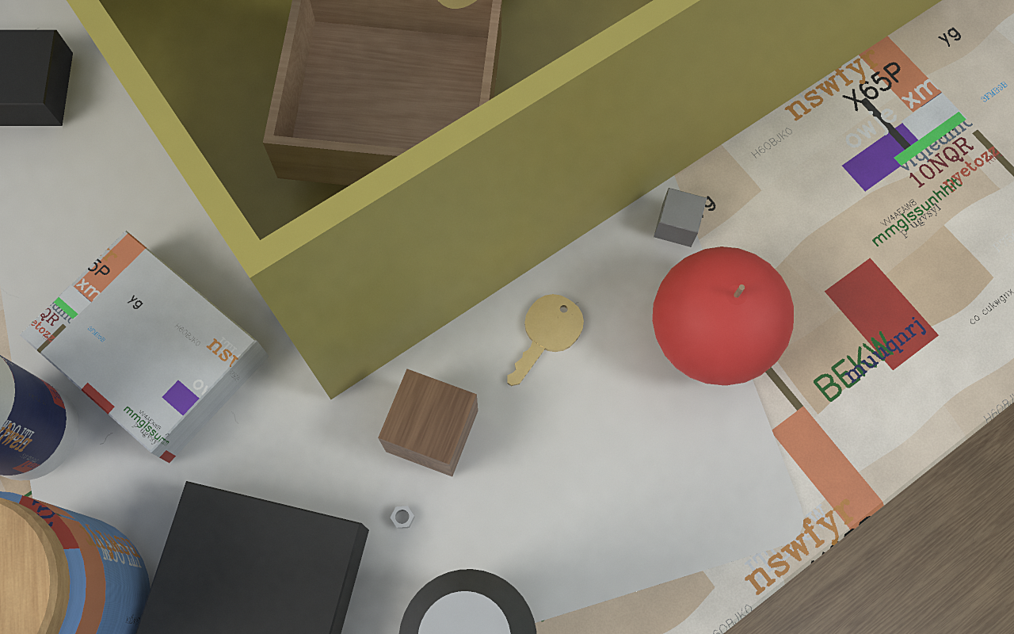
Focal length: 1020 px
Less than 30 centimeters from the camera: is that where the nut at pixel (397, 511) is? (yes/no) No.
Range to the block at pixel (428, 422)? About 45.4 centimeters.
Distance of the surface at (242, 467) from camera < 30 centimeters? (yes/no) No.
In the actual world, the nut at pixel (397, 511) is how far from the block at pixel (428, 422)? About 4.9 centimeters.
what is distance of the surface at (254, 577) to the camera About 43.7 centimeters.
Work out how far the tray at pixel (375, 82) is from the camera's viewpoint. About 51.2 centimeters.
